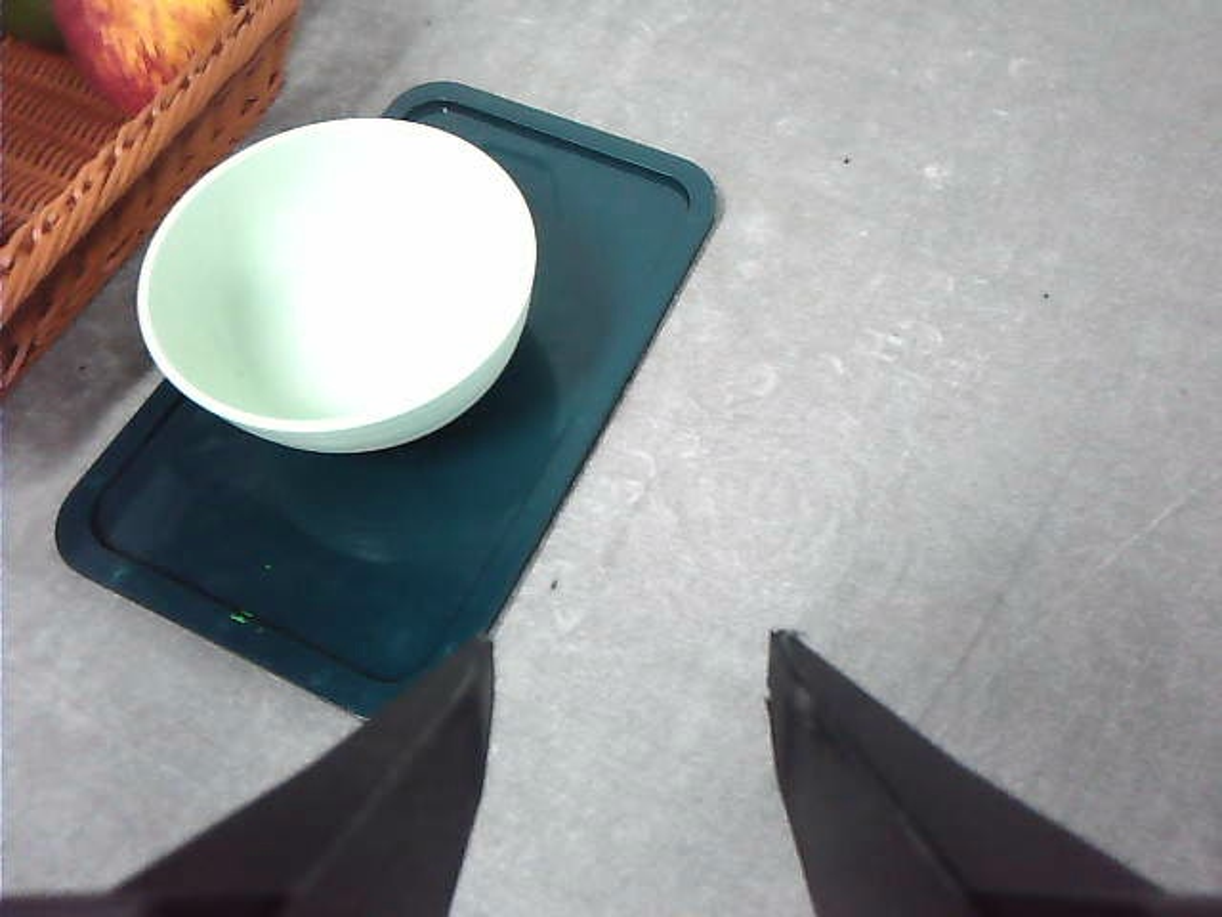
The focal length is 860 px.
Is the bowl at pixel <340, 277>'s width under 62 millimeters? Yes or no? No
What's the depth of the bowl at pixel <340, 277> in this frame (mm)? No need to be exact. About 343 millimeters
